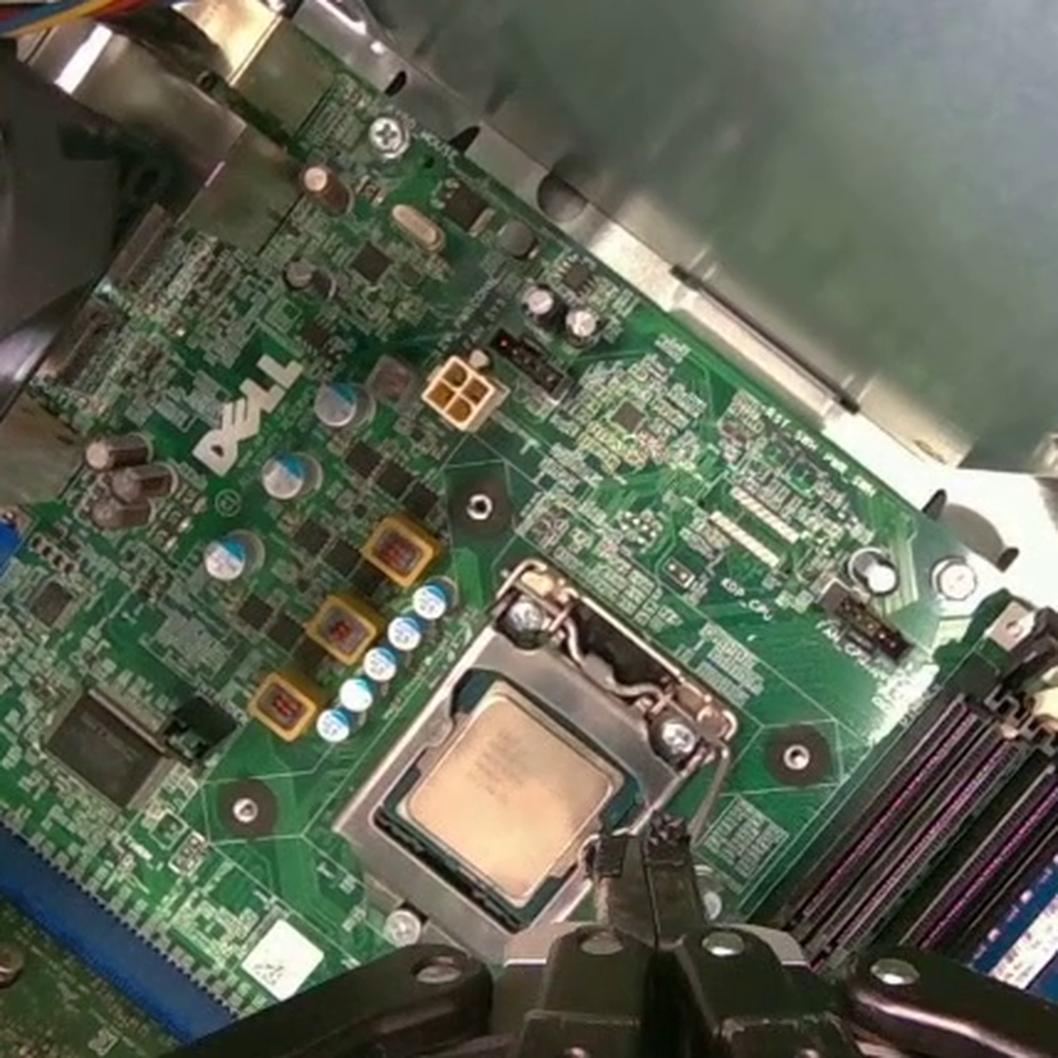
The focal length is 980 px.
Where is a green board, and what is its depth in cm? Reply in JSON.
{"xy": [663, 480], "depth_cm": 18.3}
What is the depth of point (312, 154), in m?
0.184
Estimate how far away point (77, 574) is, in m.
0.191
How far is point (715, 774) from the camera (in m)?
0.183
